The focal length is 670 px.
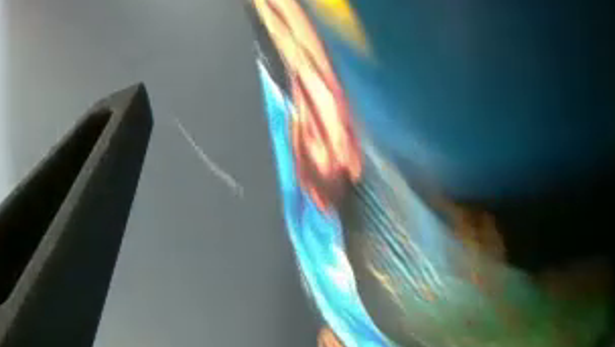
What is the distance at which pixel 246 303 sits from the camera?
146 millimetres

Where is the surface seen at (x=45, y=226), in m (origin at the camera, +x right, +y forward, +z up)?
(-0.032, 0.086, -0.006)

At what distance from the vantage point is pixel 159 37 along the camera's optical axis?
19.3cm

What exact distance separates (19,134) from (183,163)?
0.051 metres

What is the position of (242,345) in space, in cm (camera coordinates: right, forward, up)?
(-1.3, 14.2, -3.5)

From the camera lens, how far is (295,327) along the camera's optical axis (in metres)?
0.143

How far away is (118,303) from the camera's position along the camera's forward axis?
0.152 m

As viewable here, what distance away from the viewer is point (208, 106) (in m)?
0.174

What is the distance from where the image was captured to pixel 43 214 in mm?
87

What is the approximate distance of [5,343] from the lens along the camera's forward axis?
7.0 centimetres

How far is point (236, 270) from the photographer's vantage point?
0.150 meters

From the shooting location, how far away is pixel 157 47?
19.1 centimetres

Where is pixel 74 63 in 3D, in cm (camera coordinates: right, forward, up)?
(-6.6, 19.5, 3.2)

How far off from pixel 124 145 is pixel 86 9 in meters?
0.123
